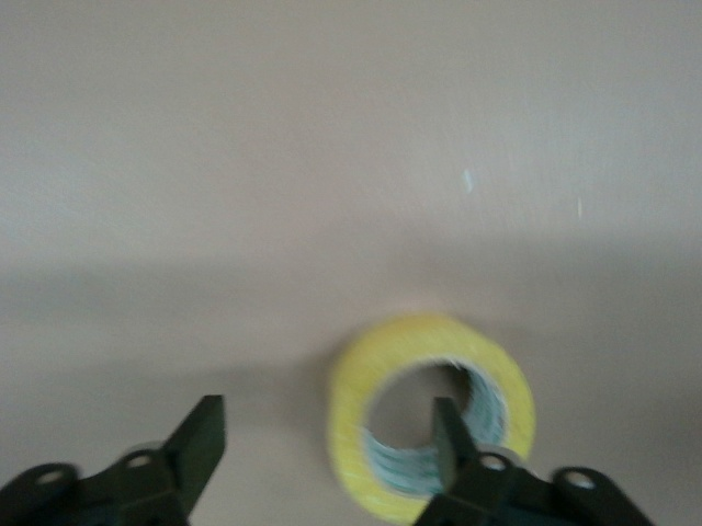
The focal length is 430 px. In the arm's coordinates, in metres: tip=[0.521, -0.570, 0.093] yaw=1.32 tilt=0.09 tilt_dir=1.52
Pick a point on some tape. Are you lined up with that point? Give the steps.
Tape: pixel (391, 481)
Where the gripper would land: (324, 356)
Offset right in the picture ≈ 0.036 m
Offset up in the picture ≈ -0.062 m
Picture right, in the arm's axes = (cos(yaw), sin(yaw)) = (cos(1.32), sin(1.32)) = (0.248, 0.969)
Picture up, in the arm's axes = (-sin(yaw), cos(yaw)) = (-0.969, 0.248)
Move = offset right × picture right + offset up × picture up = 0.036 × (0.248, 0.969) + (-0.062) × (-0.969, 0.248) = (0.069, 0.020) m
Target = tip + move = (0.521, -0.570) + (0.069, 0.020) = (0.590, -0.550) m
Distance to move = √(0.069² + 0.020²) = 0.072 m
Lined up (within 0.02 m)? 0.072 ≥ 0.02, so no
